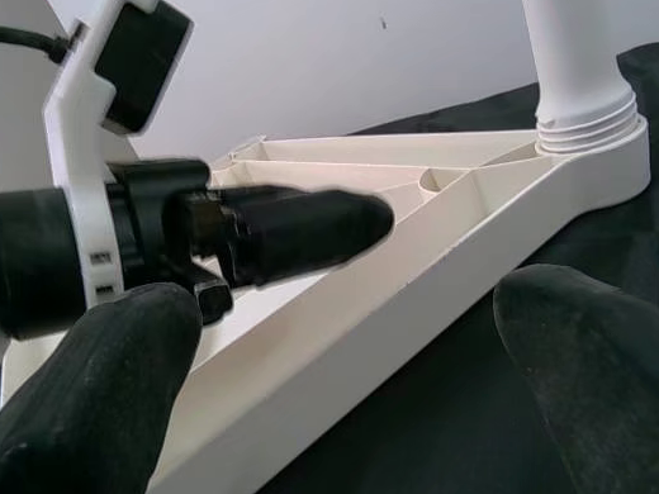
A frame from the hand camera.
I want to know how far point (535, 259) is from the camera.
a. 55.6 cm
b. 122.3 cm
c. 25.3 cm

c

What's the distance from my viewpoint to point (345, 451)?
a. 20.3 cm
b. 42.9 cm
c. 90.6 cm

a

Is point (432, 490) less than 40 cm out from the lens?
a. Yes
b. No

a

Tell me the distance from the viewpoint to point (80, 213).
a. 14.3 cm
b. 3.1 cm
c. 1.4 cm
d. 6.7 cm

a

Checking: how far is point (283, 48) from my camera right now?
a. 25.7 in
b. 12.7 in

a

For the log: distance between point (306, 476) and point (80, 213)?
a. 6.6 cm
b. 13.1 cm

b

